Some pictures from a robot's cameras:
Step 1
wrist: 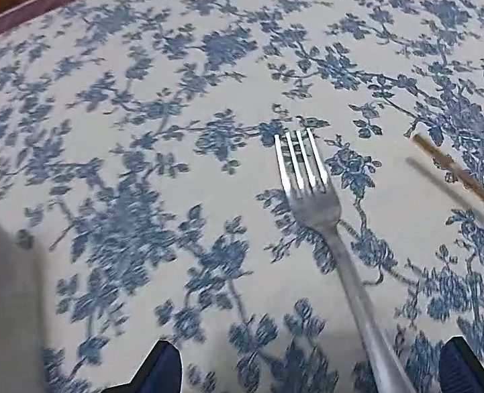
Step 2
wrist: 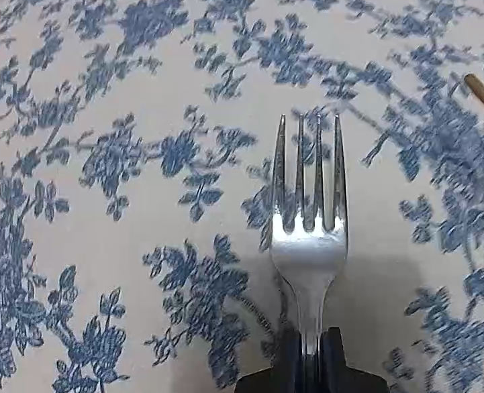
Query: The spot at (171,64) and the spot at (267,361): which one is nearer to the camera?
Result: the spot at (267,361)
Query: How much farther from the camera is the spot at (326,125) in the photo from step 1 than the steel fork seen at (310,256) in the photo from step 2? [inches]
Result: 4.7 inches
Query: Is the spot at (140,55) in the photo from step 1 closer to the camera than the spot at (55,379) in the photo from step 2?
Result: no
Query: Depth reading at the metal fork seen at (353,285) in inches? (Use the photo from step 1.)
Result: 7.4 inches
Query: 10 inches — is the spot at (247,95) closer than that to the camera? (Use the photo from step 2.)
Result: yes
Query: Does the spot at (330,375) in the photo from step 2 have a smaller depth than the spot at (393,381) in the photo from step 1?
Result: yes
